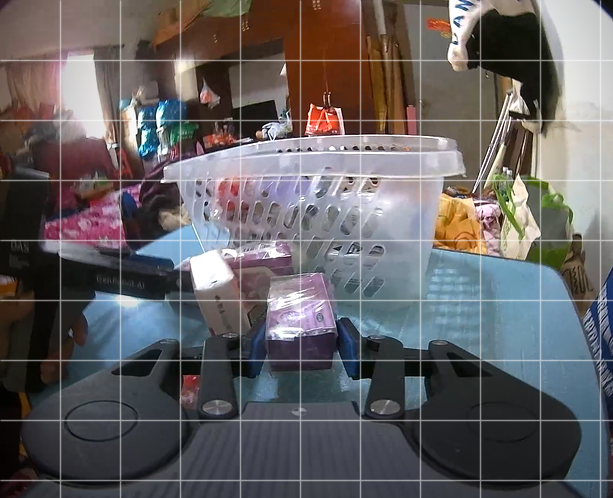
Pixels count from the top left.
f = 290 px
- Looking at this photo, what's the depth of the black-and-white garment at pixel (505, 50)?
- 67 cm
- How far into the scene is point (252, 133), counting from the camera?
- 285 cm
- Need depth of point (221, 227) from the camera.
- 27 cm
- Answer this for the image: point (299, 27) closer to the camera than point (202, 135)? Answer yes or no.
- Yes
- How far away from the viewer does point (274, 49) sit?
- 233 cm
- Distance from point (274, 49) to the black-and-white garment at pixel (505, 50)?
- 235 cm
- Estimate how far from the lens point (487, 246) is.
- 78 cm
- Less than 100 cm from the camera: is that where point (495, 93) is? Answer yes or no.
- No
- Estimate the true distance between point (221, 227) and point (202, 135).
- 318 cm
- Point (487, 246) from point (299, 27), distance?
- 237 cm
